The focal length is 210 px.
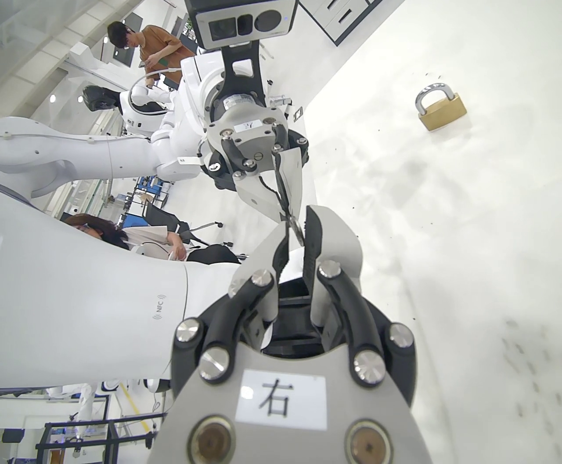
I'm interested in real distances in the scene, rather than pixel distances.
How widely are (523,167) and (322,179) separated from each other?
0.27 meters

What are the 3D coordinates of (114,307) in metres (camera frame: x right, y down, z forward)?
(-0.259, 0.130, 0.296)

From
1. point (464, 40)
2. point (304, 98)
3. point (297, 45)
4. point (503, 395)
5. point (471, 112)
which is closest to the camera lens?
point (503, 395)

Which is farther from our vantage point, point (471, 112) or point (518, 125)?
point (471, 112)

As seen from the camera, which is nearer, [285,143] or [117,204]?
[285,143]

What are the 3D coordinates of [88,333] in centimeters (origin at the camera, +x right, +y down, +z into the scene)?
(-28.1, 15.9, 27.1)

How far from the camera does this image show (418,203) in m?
0.26

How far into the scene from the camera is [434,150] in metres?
0.26

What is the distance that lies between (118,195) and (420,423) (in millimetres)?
5029

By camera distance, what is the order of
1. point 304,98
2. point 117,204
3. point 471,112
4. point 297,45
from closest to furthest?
point 471,112 < point 304,98 < point 297,45 < point 117,204

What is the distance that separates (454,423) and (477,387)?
0.04 metres

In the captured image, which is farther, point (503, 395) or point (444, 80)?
point (444, 80)

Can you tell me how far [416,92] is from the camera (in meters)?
0.30

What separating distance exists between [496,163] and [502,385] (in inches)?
7.99

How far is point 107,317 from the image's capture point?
288 mm

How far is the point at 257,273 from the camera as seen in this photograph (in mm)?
88

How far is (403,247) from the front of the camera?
0.841 ft

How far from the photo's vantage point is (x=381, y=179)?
1.008 ft

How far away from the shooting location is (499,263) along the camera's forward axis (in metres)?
0.18

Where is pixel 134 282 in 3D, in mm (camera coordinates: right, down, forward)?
(-248, 100, 327)

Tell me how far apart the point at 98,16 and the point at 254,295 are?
6408mm

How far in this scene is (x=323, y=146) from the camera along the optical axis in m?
0.44

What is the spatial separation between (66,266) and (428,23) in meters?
0.66
